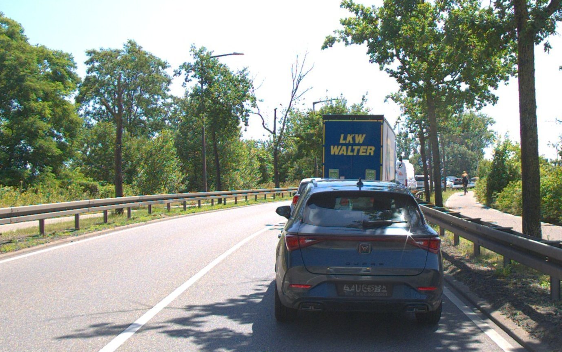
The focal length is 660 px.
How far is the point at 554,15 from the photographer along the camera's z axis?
9.93 meters

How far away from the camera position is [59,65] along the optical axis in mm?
40689

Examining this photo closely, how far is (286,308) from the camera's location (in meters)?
6.04

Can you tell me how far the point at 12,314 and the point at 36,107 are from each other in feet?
105

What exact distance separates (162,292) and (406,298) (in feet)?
12.6

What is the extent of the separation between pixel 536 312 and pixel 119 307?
4.57 meters

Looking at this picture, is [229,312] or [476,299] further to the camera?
[476,299]

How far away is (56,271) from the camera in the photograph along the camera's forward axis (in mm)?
10620

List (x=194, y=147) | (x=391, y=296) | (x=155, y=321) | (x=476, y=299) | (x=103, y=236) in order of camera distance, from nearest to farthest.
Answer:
(x=391, y=296) → (x=155, y=321) → (x=476, y=299) → (x=103, y=236) → (x=194, y=147)

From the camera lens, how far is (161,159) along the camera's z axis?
1715 inches

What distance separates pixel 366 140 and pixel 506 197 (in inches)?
242

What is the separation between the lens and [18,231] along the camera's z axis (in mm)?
16836

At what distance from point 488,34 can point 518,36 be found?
0.48 metres

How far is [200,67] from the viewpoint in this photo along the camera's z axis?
114 ft

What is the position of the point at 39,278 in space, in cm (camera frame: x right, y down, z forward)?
(-349, 142, 974)

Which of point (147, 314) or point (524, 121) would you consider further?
point (524, 121)

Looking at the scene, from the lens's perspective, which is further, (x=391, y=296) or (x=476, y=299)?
(x=476, y=299)

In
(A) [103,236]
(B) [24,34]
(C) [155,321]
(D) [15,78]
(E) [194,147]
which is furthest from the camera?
(E) [194,147]

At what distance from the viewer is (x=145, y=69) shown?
61.4 meters

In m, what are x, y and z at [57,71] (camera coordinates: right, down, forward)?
(-13.88, -6.18, 41.77)

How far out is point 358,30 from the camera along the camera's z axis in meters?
23.3

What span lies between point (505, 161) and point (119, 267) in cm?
2330

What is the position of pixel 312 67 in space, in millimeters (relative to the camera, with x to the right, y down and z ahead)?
(2231, -7346, 46907)
